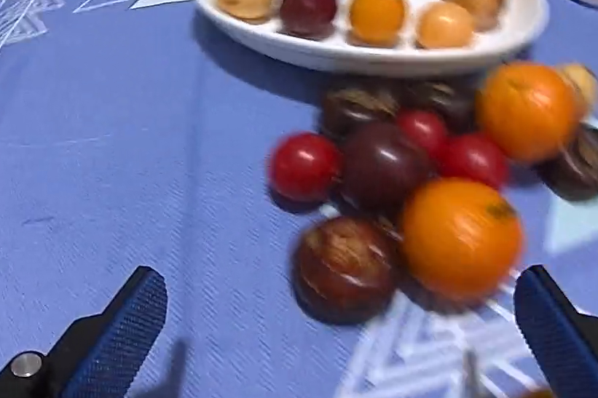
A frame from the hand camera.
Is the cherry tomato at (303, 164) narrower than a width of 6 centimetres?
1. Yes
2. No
1
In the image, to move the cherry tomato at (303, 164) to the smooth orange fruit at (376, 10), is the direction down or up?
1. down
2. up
2
